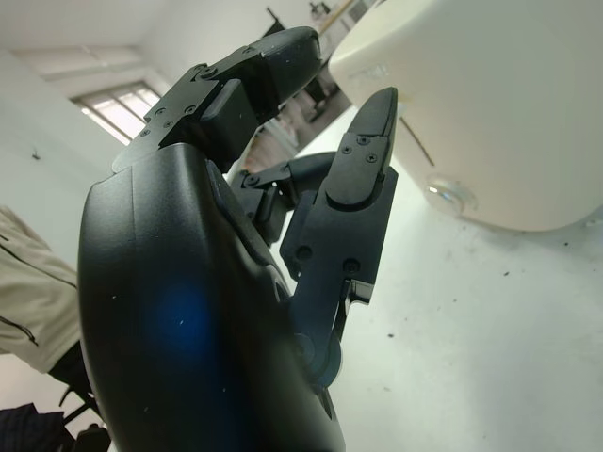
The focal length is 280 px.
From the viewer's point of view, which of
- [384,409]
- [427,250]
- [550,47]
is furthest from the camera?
[427,250]

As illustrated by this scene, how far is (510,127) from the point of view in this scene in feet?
0.45

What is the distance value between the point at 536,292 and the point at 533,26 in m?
0.14

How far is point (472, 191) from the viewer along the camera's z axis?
180 millimetres

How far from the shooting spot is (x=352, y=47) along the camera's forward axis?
169mm

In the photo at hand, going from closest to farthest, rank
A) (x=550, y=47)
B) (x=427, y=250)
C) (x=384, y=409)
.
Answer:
(x=550, y=47), (x=384, y=409), (x=427, y=250)

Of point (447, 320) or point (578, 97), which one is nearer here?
point (578, 97)

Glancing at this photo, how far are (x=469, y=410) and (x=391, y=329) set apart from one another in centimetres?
7.1

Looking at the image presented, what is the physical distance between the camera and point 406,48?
131mm

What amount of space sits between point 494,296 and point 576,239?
2.21 inches

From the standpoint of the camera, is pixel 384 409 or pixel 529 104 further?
pixel 384 409

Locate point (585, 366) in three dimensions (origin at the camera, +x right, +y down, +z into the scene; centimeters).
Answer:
(13.5, 6.9, 12.4)

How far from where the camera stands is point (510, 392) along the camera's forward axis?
139mm

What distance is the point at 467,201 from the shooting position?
0.614 ft

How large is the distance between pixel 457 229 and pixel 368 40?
0.523 feet

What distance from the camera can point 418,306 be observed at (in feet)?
0.68

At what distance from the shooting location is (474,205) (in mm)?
188

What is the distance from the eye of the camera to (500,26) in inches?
4.41

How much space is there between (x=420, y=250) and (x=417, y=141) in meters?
0.10

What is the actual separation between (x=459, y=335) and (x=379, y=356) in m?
0.06

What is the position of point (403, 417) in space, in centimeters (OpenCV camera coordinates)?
(6.6, 12.1, 16.8)

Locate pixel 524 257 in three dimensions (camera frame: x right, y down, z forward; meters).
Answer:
(0.146, 0.025, 0.176)

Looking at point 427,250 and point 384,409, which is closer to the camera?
point 384,409
